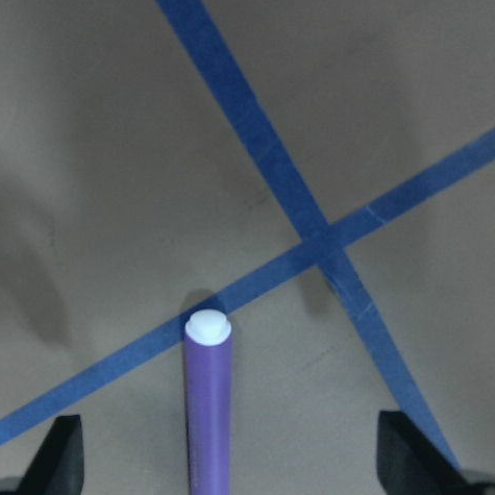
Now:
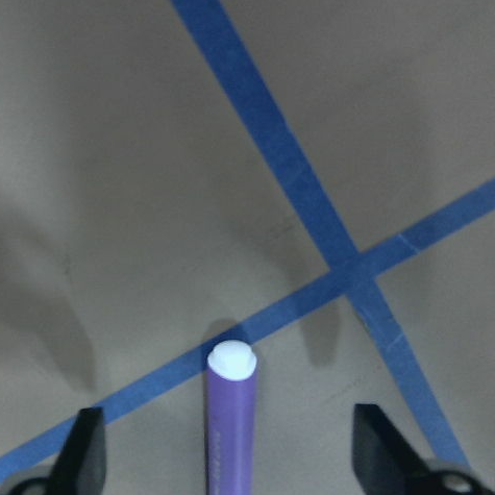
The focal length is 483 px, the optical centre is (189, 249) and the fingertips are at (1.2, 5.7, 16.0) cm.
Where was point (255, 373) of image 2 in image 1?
[231, 342]
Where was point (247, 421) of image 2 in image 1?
[224, 388]
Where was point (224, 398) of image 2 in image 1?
[202, 368]
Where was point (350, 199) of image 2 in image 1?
[319, 173]
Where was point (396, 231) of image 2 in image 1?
[364, 204]
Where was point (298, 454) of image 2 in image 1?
[276, 421]
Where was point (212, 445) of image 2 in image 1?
[191, 411]
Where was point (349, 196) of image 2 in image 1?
[318, 169]
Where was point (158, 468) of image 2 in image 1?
[142, 435]
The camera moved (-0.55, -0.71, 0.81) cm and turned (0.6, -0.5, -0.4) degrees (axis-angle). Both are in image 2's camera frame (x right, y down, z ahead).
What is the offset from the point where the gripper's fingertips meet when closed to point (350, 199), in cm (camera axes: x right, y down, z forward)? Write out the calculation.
Same point in image 1: (319, 173)
Lens distortion: small
Corrected for the turn = (319, 173) rotated by (-0.6, 0.5, 0.4) degrees = (324, 179)
Shift in x = 324 - 350 = -26 px
Pixels from centre = 324 - 189 = 135 px
Depth = (focal length · move right - pixels from centre · move ahead) / shift = (483 · (-0.55) - 135 · 0.81) / (-26) = (-265.65 - 109.35) / (-26) = -375 / (-26) = 14.4 cm
Right of the camera = (x - centre x) · depth / focal length = (350 - 189) · 14.4 / 483 = 4.8 cm
Down from the camera = (y - centre y) · depth / focal length = (199 - 249) · 14.4 / 483 = -1.5 cm
Offset = (right, down, depth) - fingertips = (4.8, -1.5, 14.4) - (1.2, 5.7, 16.0) = (3.6, -7.2, -1.6) cm
Is that point where the fingertips would close? no
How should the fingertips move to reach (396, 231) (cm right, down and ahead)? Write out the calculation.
Same point in image 1: (364, 204)
Lens distortion: small
Corrected for the turn = (364, 204) rotated by (-0.6, 0.5, 0.4) degrees = (369, 210)
Shift in x = 369 - 396 = -27 px
Pixels from centre = 369 - 189 = 180 px
Depth = (focal length · move right - pixels from centre · move ahead) / shift = (483 · (-0.55) - 180 · 0.81) / (-27) = (-265.65 - 145.8) / (-27) = -411.45 / (-27) = 15.2 cm
Right of the camera = (x - centre x) · depth / focal length = (396 - 189) · 15.2 / 483 = 6.5 cm
Down from the camera = (y - centre y) · depth / focal length = (231 - 249) · 15.2 / 483 = -0.6 cm
Offset = (right, down, depth) - fingertips = (6.5, -0.6, 15.2) - (1.2, 5.7, 16.0) = (5.3, -6.3, -0.8) cm
Is that point where the fingertips would close? no
